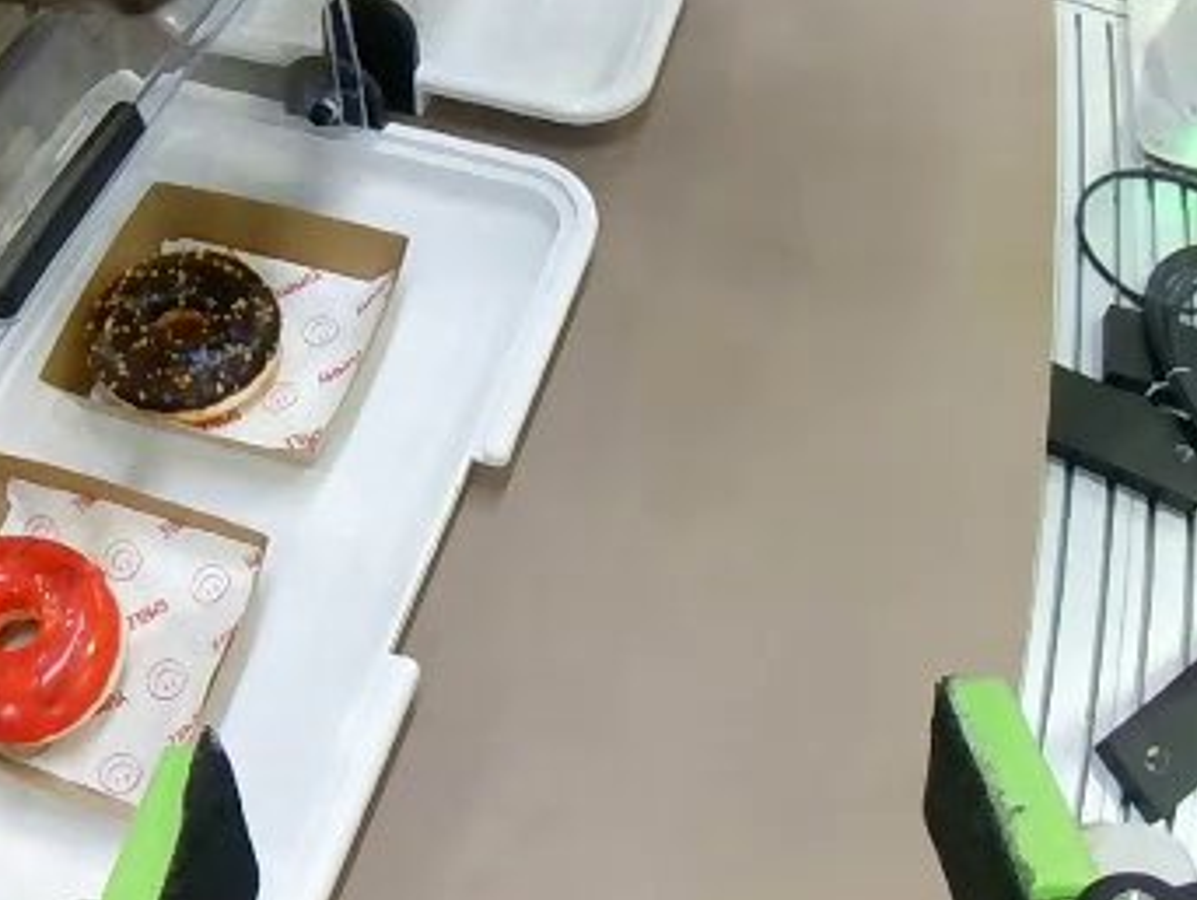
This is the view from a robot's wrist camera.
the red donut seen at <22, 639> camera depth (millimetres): 508
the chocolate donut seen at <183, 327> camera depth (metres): 0.60
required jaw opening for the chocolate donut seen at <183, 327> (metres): 0.09
